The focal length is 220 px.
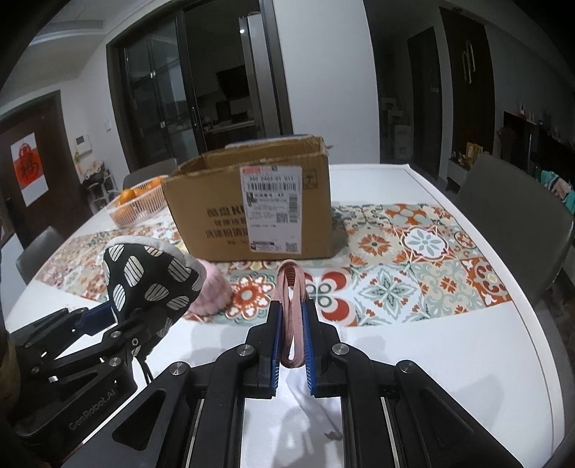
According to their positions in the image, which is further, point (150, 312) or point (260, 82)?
point (260, 82)

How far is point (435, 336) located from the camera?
190 millimetres

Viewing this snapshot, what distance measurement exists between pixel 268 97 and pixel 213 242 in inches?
57.44

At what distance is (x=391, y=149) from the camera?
116.72 inches

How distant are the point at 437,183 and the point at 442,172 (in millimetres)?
172

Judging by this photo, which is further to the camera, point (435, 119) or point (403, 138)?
point (403, 138)

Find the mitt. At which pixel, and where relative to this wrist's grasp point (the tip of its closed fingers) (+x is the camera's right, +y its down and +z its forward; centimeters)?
(151, 281), offset (-8.8, -1.6, -1.1)

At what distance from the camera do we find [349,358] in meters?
0.068

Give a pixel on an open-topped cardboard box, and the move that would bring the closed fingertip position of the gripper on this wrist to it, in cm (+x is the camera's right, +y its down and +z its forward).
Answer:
[252, 209], offset (-5.0, -8.6, 14.8)

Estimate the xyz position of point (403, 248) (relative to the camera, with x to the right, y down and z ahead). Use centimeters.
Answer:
(17.4, 0.0, 31.4)

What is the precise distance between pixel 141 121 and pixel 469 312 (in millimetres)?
2315

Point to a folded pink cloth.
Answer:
(292,306)

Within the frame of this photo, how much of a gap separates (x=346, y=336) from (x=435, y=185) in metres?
2.733

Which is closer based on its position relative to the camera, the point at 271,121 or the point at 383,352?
the point at 383,352

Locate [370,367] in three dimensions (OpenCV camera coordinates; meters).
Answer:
(0.026, 0.039, 0.062)

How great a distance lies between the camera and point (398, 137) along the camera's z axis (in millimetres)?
2828

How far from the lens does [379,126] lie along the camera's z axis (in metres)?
1.233

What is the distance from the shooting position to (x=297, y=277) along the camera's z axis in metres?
0.124

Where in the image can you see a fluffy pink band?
(212, 295)

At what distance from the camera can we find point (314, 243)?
0.986 feet

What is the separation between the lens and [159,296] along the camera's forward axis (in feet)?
0.418
